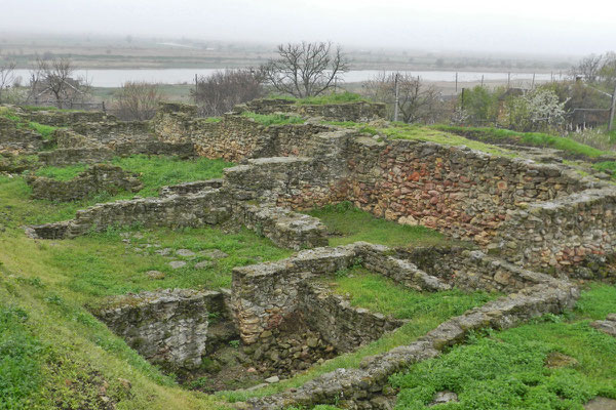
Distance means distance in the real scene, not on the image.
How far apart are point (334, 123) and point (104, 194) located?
8484mm

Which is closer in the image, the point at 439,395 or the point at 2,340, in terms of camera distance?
the point at 2,340

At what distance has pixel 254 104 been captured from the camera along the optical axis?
25625 millimetres

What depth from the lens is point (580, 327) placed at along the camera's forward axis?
787cm

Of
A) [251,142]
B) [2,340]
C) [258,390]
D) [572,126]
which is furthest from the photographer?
[572,126]

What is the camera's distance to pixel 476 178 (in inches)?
520

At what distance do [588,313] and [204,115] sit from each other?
4760 cm

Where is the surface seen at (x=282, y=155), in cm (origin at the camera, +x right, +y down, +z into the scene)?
(-94, -187, 1909)

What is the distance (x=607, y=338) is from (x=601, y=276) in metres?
4.08

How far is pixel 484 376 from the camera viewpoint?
257 inches

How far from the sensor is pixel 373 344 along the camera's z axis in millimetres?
8352

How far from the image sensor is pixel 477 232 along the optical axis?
43.7ft

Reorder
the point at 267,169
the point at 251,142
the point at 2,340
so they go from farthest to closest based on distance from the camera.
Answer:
the point at 251,142 > the point at 267,169 > the point at 2,340

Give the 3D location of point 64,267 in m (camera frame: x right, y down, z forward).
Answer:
(-5.36, 1.37, 11.19)

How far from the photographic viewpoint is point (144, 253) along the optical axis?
506 inches

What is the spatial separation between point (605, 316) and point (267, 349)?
239 inches

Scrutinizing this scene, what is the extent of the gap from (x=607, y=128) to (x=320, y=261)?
39.6 metres

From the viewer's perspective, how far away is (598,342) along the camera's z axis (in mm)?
7336

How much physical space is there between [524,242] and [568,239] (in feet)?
3.89

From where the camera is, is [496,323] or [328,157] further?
[328,157]

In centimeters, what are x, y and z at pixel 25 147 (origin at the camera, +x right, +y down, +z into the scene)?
(-1259, -258, 2264)

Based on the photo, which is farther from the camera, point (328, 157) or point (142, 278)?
point (328, 157)

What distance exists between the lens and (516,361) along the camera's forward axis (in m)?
6.83
